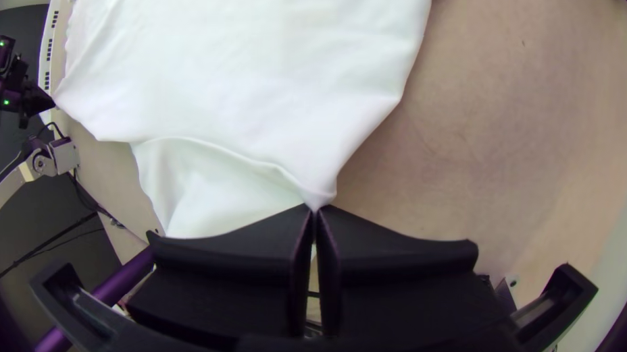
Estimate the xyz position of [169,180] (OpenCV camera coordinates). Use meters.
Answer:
(-0.120, 0.007, 0.168)

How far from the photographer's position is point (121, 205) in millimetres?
259

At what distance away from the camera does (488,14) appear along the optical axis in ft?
0.266

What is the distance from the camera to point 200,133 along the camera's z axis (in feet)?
0.481

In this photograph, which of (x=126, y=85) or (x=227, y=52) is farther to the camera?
(x=126, y=85)

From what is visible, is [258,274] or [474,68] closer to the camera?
[258,274]

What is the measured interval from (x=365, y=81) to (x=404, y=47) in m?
0.029

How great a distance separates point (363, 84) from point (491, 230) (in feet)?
0.464

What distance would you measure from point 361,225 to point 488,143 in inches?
4.23

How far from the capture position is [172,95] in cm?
14.8

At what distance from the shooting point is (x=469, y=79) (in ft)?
0.336

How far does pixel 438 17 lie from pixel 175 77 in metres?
0.186

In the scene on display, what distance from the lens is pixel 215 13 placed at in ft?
0.402

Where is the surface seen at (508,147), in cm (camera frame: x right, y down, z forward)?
(12.5, -1.3, 10.9)

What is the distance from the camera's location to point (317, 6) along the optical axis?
106 mm

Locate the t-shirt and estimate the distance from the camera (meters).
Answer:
(248, 80), 0.132 meters

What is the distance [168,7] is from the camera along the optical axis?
128mm

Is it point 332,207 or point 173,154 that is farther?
point 173,154
